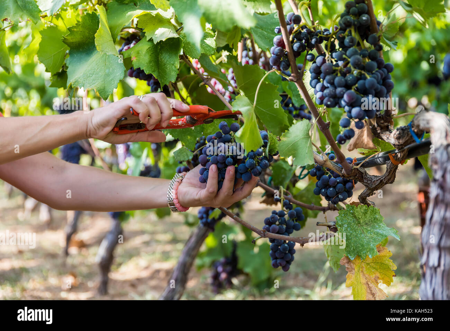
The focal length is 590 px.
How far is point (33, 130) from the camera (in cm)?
87.0
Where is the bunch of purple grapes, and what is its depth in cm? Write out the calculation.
Location: (232, 155)
Edge pixels: (201, 153), (272, 158)
Span in the image = √((272 − 201)² + (158 − 153)²) = 71 px
Physical span ≈ 10.7 cm
Depth = focal length × physical span / span in the image = 590 × 10.7 / 71 = 88.9 cm
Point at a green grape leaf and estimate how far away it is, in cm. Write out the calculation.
Location: (91, 59)
Edge pixels: (77, 23), (106, 98)
Span in the image = √((106 − 77)² + (98 − 23)²) = 80 px
Physical span ≈ 12.8 cm
Depth = focal length × physical span / span in the image = 590 × 12.8 / 80 = 94.4 cm
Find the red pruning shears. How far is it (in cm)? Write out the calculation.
Location: (178, 123)
Edge pixels: (112, 128), (239, 112)
Span in the image = √((239 − 112)² + (128 − 112)²) = 128 px
Physical span ≈ 19.8 cm
Depth = focal length × physical span / span in the image = 590 × 19.8 / 128 = 91.3 cm
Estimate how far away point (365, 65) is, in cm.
78.0
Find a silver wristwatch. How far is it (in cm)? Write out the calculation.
Location: (171, 193)
Edge pixels: (170, 211), (175, 173)
Span in the image = √((175 − 170)² + (211 − 173)²) = 38 px
Physical span ≈ 6.4 cm
Depth = focal length × physical span / span in the image = 590 × 6.4 / 38 = 99.4 cm
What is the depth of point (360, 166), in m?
0.909
